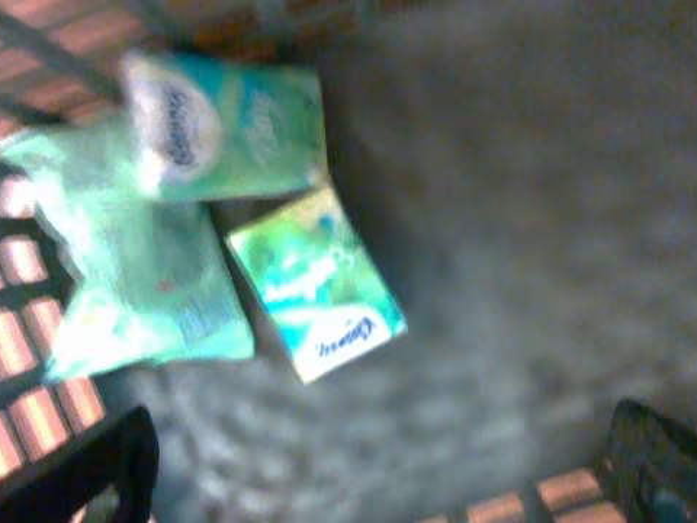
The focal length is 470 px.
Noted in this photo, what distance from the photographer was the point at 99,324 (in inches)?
8.14

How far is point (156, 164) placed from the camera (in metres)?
0.171

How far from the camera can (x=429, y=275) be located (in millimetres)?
230

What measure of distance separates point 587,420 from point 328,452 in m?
0.132

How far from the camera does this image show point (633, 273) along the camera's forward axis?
218 millimetres

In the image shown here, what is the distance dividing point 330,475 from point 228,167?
16.1cm

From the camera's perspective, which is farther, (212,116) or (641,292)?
(641,292)

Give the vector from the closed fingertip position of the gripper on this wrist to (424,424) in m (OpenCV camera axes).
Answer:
(0.032, 0.049, 0.141)

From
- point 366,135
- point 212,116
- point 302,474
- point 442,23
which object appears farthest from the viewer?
point 302,474

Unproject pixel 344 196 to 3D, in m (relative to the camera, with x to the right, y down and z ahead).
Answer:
(-0.001, -0.031, 0.228)

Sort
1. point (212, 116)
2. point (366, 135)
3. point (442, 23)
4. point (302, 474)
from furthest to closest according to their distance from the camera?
point (302, 474) → point (366, 135) → point (442, 23) → point (212, 116)

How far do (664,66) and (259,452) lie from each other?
27.1 centimetres

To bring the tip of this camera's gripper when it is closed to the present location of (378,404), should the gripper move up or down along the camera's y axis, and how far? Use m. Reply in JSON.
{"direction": "down", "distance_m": 0.038}

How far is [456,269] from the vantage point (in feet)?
0.749

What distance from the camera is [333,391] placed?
9.45 inches

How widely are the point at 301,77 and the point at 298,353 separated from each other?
0.118 meters

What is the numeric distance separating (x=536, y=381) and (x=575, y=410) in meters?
0.025

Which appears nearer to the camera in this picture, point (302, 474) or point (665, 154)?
point (665, 154)

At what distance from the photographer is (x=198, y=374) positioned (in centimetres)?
24.7

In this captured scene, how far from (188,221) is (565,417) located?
205 mm

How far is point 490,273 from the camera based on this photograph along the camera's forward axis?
226mm

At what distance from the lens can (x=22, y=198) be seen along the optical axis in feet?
0.720

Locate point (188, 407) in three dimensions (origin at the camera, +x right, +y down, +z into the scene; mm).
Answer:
(-82, 75, 250)

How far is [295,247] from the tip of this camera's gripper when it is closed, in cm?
12.3

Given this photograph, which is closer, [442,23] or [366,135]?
[442,23]

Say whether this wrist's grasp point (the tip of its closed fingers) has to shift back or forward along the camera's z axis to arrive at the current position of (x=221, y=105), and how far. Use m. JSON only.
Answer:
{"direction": "forward", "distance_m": 0.084}

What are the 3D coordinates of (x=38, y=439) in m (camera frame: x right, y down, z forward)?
(-0.124, 0.071, 0.198)
